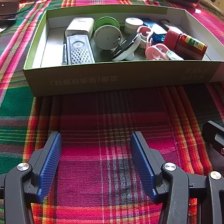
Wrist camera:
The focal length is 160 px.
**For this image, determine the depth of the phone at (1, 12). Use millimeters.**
285 mm

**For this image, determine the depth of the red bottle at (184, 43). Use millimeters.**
172 mm

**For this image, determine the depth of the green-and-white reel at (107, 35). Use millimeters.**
184 mm

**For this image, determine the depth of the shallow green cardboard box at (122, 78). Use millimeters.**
145 mm

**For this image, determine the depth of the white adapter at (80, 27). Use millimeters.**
200 mm

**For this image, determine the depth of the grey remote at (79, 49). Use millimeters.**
162 mm

